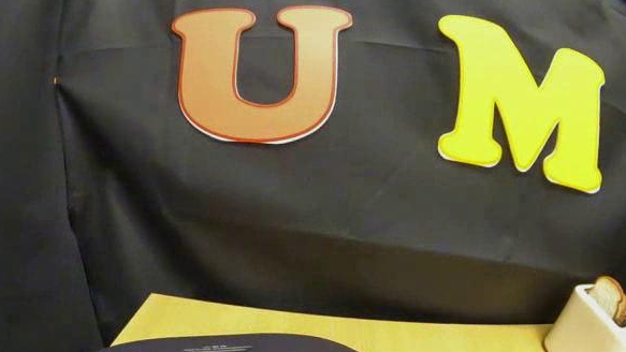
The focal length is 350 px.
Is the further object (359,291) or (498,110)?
(359,291)

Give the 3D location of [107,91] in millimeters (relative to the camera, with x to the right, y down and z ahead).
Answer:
(-364, -202, 543)

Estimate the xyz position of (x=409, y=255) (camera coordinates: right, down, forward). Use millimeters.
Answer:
(165, 140, 540)

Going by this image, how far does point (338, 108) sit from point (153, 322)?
0.52 m

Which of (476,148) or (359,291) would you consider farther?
(359,291)

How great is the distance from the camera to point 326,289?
57.8cm

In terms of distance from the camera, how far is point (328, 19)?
1.673 ft

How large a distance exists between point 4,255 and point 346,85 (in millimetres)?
736

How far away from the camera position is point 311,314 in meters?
0.58

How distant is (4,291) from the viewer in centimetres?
44.8

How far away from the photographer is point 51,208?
0.54 meters

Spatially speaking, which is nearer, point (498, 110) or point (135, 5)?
point (498, 110)

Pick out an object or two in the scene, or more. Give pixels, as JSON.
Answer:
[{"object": "toaster", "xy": [592, 336]}]

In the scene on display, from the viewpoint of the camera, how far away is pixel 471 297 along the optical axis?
0.56m

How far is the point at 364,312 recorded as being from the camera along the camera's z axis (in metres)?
0.59

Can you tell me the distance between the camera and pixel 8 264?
45.9cm

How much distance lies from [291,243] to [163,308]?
0.29m

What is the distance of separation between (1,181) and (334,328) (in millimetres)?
712
